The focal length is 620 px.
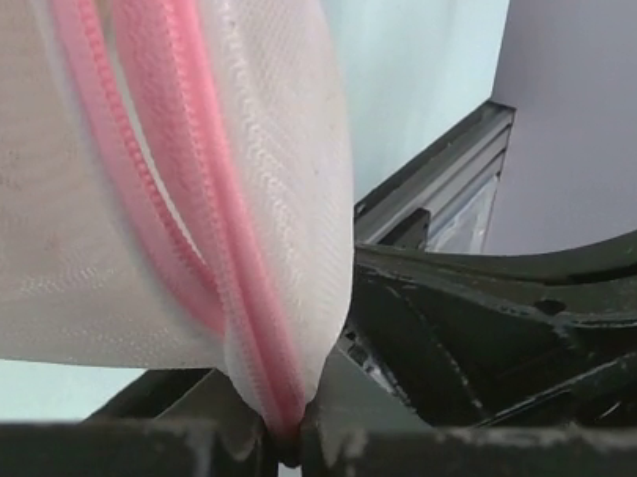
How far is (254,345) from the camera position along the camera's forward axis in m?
0.082

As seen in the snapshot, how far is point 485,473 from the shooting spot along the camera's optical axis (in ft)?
0.109

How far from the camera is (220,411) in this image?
0.272 feet

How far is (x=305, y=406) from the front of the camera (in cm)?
8.6

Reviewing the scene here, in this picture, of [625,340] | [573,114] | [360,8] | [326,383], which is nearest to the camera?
[326,383]

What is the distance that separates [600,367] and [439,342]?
0.051 metres

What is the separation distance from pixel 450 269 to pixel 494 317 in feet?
0.073

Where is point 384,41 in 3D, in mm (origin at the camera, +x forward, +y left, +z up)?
(380, -40, 121)

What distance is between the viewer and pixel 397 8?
37.9cm

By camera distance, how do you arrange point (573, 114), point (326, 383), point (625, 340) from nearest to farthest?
point (326, 383)
point (625, 340)
point (573, 114)

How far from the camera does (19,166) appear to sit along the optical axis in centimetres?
9.9

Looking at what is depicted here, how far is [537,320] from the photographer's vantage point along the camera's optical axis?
0.198 meters

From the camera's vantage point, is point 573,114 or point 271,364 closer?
point 271,364

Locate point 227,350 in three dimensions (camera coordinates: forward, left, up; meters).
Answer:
(0.086, 0.013, -0.016)

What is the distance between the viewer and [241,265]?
0.077 m

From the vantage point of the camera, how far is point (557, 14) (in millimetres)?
599

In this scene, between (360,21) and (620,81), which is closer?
(360,21)

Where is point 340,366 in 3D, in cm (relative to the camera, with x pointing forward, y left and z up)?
(10.1, -0.4, -2.1)

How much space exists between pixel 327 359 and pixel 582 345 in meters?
0.125

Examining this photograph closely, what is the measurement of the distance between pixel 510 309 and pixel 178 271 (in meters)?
0.146

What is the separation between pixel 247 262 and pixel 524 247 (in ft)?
2.325

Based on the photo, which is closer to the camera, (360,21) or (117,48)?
(117,48)

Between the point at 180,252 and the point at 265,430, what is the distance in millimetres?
25
